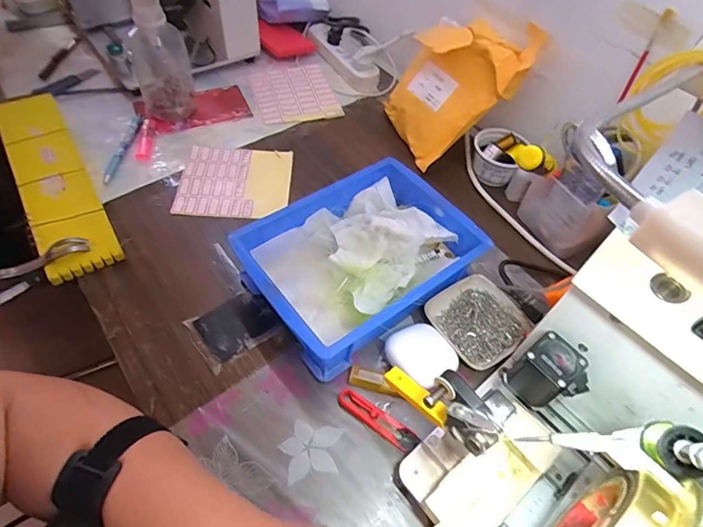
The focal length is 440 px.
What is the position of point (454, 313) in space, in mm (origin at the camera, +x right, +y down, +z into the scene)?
(120, 59, 515)

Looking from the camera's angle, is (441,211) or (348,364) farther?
(441,211)

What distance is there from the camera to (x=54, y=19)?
855 mm

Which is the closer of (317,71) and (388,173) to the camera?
(388,173)

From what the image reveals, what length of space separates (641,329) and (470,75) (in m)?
0.447

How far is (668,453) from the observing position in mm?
252

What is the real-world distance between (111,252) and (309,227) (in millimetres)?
243

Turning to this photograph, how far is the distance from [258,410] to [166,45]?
0.550m

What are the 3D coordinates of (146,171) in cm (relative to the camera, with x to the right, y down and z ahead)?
(-30.3, -13.6, 64.9)

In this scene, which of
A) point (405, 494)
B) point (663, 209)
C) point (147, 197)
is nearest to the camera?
point (663, 209)

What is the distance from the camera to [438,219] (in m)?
0.541

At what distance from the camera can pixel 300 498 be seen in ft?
1.293

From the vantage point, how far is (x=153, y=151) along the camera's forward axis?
2.267 ft

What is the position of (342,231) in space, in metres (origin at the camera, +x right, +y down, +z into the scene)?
(-0.010, -0.038, 0.525)

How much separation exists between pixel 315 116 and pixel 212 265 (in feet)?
1.121

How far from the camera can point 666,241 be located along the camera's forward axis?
12.8 centimetres

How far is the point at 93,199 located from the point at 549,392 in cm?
58.7

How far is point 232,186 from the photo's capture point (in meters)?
0.644

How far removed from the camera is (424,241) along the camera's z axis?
51.8cm

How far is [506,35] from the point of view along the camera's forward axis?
598mm

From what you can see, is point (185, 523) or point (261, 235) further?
point (261, 235)

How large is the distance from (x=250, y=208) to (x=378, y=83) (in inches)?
15.06

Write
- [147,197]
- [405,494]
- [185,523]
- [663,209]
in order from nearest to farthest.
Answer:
[663,209] < [185,523] < [405,494] < [147,197]
